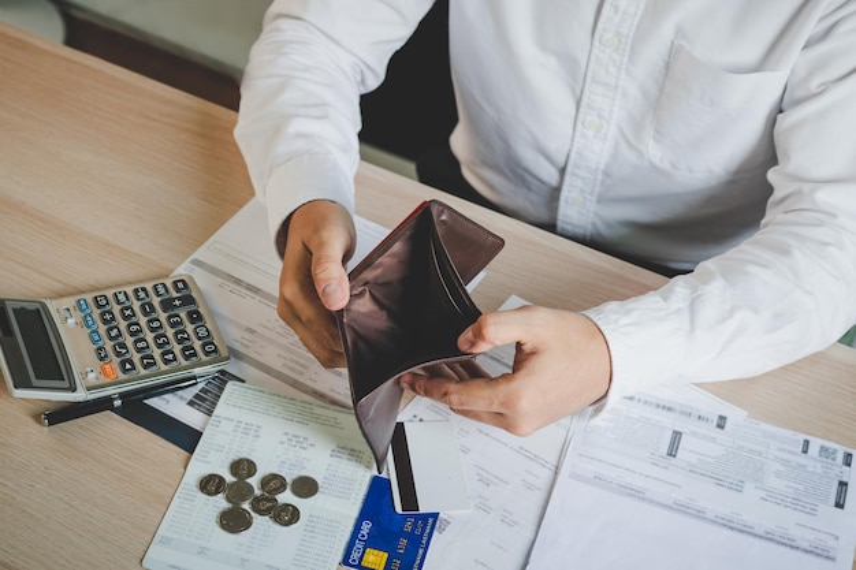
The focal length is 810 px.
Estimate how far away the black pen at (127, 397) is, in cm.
71.3
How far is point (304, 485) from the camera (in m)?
0.684
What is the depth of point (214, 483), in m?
0.678
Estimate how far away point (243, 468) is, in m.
0.690
